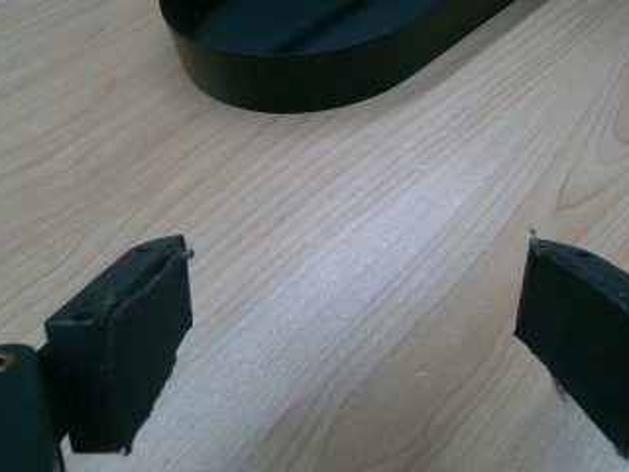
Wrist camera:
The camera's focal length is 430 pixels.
i need the depth for the black oval tray at (309,59)
Use centimetres.

18.5

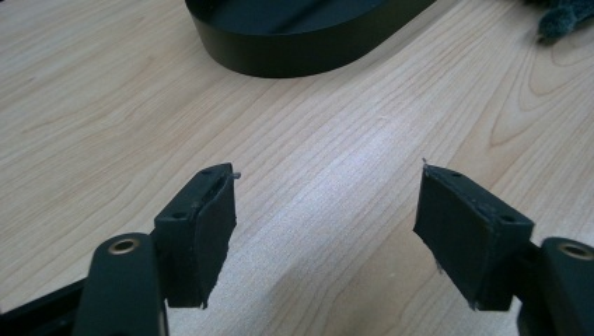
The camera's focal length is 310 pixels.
i need the depth for the tray at (301,42)
Use centimetres.

17.7

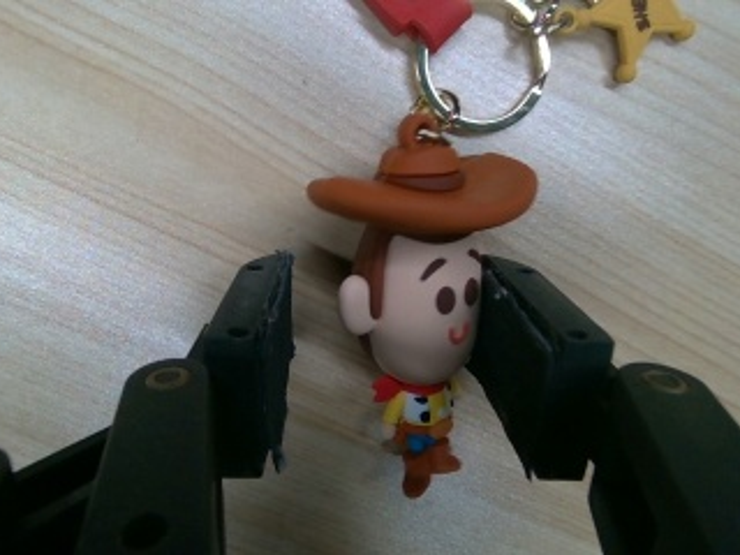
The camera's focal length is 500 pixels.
i need the depth for the spot at pixel (366,498)
Use centimetres.

11.7

